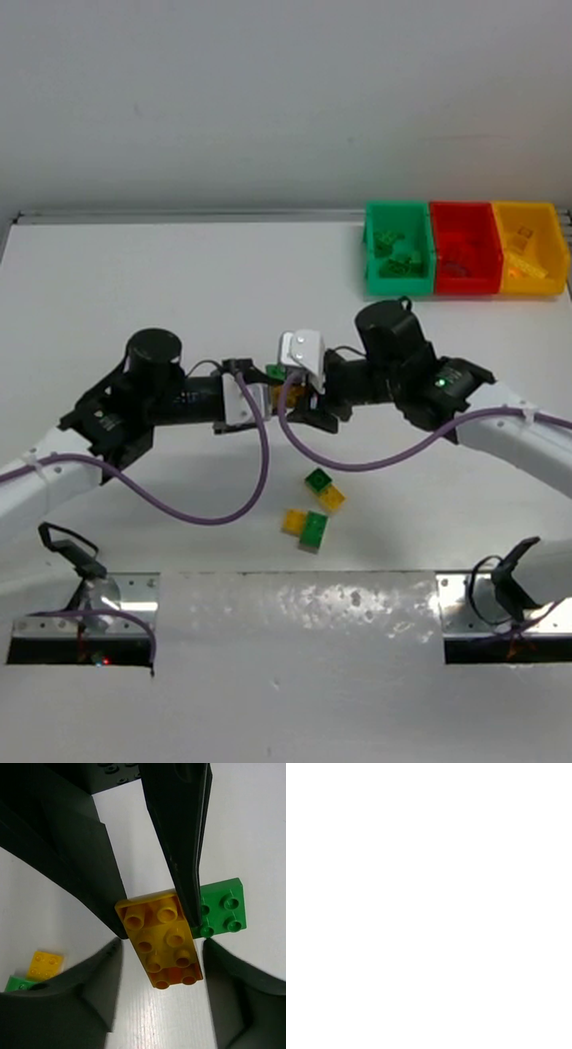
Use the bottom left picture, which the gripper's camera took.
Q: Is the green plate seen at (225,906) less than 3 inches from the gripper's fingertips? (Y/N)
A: Y.
